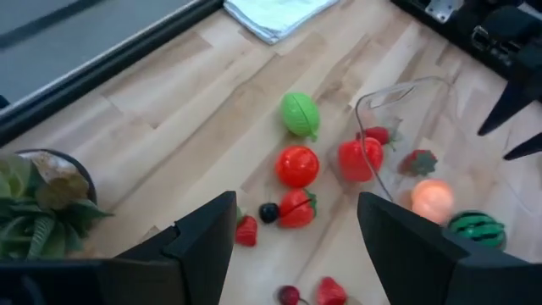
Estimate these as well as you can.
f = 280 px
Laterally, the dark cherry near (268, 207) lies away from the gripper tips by 1.7 centimetres left.
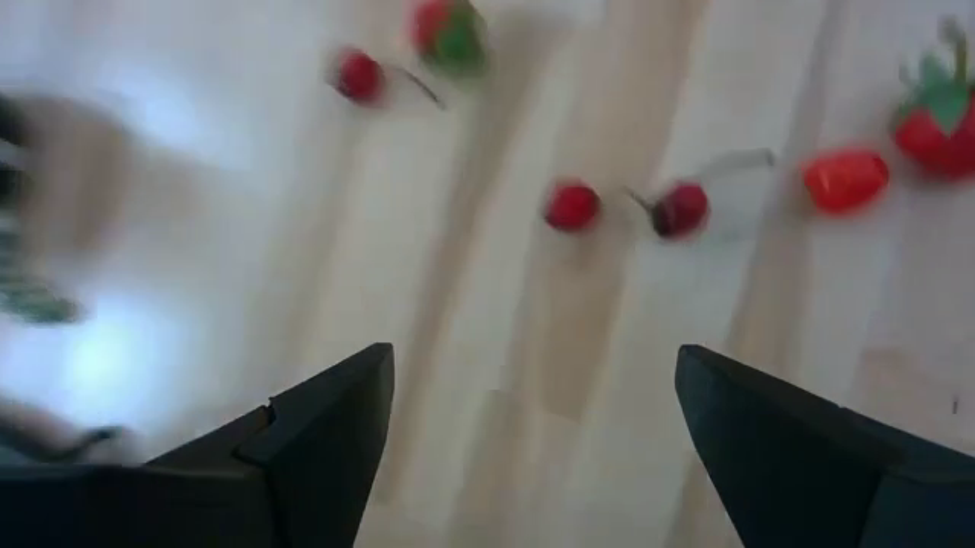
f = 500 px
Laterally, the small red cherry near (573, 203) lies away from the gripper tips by 2.2 centimetres right.
